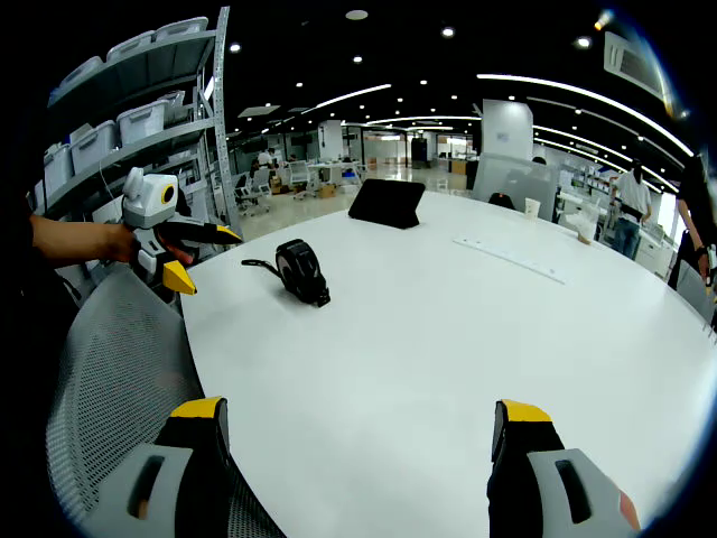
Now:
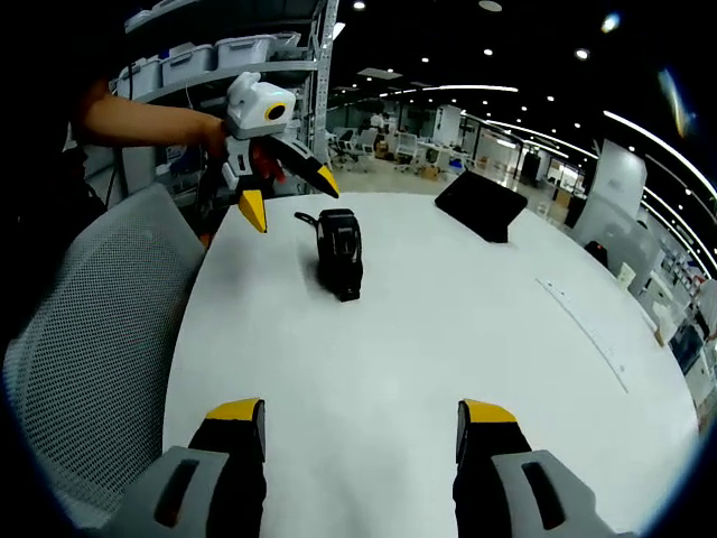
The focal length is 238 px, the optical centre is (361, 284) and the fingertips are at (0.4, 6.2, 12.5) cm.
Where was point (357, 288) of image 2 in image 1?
[326, 294]
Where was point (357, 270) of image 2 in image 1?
[321, 281]
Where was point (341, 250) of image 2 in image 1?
[306, 269]
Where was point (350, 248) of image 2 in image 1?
[313, 265]
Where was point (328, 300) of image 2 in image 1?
[308, 311]
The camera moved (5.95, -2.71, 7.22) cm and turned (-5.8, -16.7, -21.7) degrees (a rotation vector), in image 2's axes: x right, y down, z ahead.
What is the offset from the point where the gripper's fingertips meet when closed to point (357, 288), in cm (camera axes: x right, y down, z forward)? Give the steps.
In image 1: (326, 294)
Lens distortion: small
Without the rotation = (326, 294) rotated by (5.8, 16.7, 21.7) degrees = (398, 270)
Parallax in x = 398 - 357 = 41 px
Pixels from centre = 398 - 361 = 37 px
Depth = (focal length * move right - pixels from centre * move ahead) / parallax = (238 * 5.95 - 37 * 7.22) / 41 = (1416.1 - 267.14) / 41 = 1148.96 / 41 = 28.0 cm
Right of the camera = (x - centre x) * depth / focal length = (357 - 361) * 28.0 / 238 = -0.5 cm
Down from the camera = (y - centre y) * depth / focal length = (288 - 284) * 28.0 / 238 = 0.5 cm
From the fingertips = (right, down, depth) - fingertips = (-0.5, 0.5, 28.0) - (0.4, 6.2, 12.5) = (-0.9, -5.7, 15.5) cm
Would the fingertips close on that exact spot? no
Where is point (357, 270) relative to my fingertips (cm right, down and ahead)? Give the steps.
In image 1: (321, 281)
Lens distortion: small
Without the rotation = (321, 281) rotated by (5.8, 16.7, 21.7) degrees = (398, 256)
Parallax in x = 398 - 357 = 41 px
Pixels from centre = 398 - 361 = 37 px
Depth = (focal length * move right - pixels from centre * move ahead) / parallax = (238 * 5.95 - 37 * 7.22) / 41 = (1416.1 - 267.14) / 41 = 1148.96 / 41 = 28.0 cm
Right of the camera = (x - centre x) * depth / focal length = (357 - 361) * 28.0 / 238 = -0.5 cm
Down from the camera = (y - centre y) * depth / focal length = (270 - 284) * 28.0 / 238 = -1.6 cm
From the fingertips = (right, down, depth) - fingertips = (-0.5, -1.6, 28.0) - (0.4, 6.2, 12.5) = (-0.9, -7.8, 15.5) cm
Would the fingertips close on that exact spot? no
